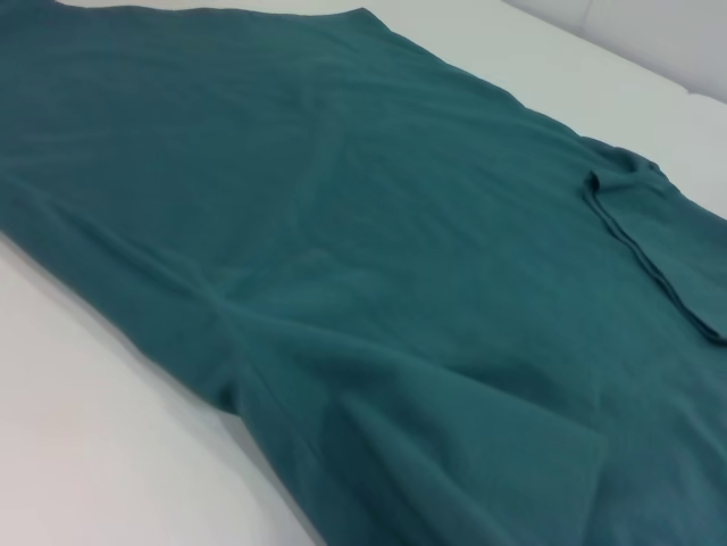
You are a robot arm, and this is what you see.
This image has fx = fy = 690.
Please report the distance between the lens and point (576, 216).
0.505 meters.

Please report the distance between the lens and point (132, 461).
0.258 meters.

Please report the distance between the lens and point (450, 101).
0.651 meters.

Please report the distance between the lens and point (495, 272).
0.417 meters.

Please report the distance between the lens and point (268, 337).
0.316 meters.

